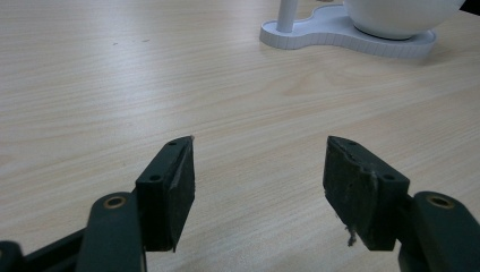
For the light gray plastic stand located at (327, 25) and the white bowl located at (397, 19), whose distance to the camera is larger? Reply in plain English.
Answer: Out of the light gray plastic stand located at (327, 25) and the white bowl located at (397, 19), the one further from the camera is the light gray plastic stand.
